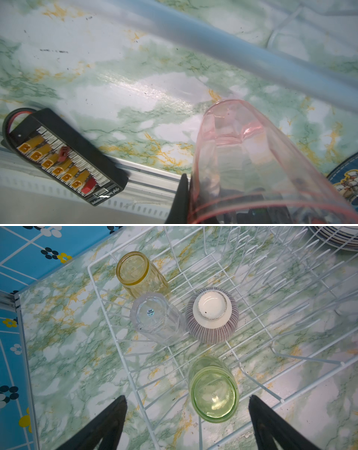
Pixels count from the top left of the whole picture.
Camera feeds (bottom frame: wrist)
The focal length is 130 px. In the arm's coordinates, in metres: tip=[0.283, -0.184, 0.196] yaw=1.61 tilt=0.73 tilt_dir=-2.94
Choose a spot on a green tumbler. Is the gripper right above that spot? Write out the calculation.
Green tumbler: at (212, 394)
Spot straight below the gripper: (193, 386)
Gap right in the picture ≈ 0.025 m
Gap up in the picture ≈ -0.009 m
Picture right, in the arm's axes = (cos(yaw), sin(yaw)) = (cos(1.61), sin(1.61)) = (-0.039, 0.999)
Picture up, in the arm's axes = (-sin(yaw), cos(yaw)) = (-0.999, -0.039)
Move = gap right * picture right + gap up * picture up = 0.025 * (-0.039, 0.999) + (-0.009) * (-0.999, -0.039) = (0.008, 0.025) m
New position = tip + move = (0.283, -0.184) + (0.008, 0.025) = (0.291, -0.159) m
Distance to move = sqrt(0.008^2 + 0.025^2) = 0.026 m
Lined up (within 0.02 m)? 0.026 >= 0.02, so no
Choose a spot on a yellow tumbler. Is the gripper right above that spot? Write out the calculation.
Yellow tumbler: at (133, 268)
Spot straight below the gripper: (193, 386)
Gap right in the picture ≈ -0.101 m
Gap up in the picture ≈ 0.179 m
Picture right, in the arm's axes = (cos(yaw), sin(yaw)) = (cos(1.61), sin(1.61)) = (-0.039, 0.999)
Picture up, in the arm's axes = (-sin(yaw), cos(yaw)) = (-0.999, -0.039)
Move = gap right * picture right + gap up * picture up = -0.101 * (-0.039, 0.999) + 0.179 * (-0.999, -0.039) = (-0.175, -0.108) m
New position = tip + move = (0.283, -0.184) + (-0.175, -0.108) = (0.108, -0.292) m
Distance to move = sqrt((-0.175)^2 + (-0.108)^2) = 0.206 m
Lined up (within 0.02 m)? 0.206 >= 0.02, so no
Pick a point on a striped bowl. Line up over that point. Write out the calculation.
Striped bowl: at (212, 316)
Spot straight below the gripper: (193, 386)
Gap right in the picture ≈ 0.032 m
Gap up in the picture ≈ 0.100 m
Picture right, in the arm's axes = (cos(yaw), sin(yaw)) = (cos(1.61), sin(1.61)) = (-0.039, 0.999)
Picture up, in the arm's axes = (-sin(yaw), cos(yaw)) = (-0.999, -0.039)
Move = gap right * picture right + gap up * picture up = 0.032 * (-0.039, 0.999) + 0.100 * (-0.999, -0.039) = (-0.101, 0.028) m
New position = tip + move = (0.283, -0.184) + (-0.101, 0.028) = (0.182, -0.156) m
Distance to move = sqrt((-0.101)^2 + 0.028^2) = 0.105 m
Lined up before the move (within 0.02 m)? 0.105 >= 0.02, so no
